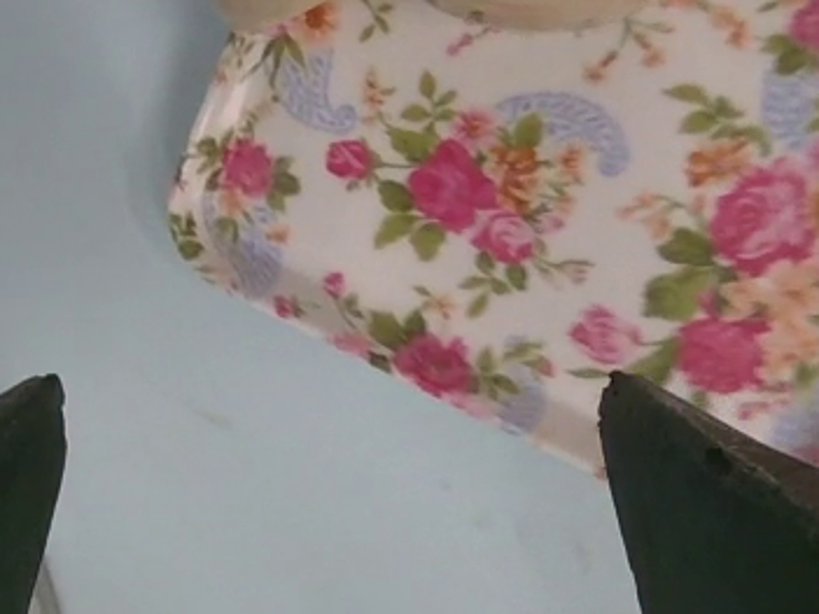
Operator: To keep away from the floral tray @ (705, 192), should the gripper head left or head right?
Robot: Left
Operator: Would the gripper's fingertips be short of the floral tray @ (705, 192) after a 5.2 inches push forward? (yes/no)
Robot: No
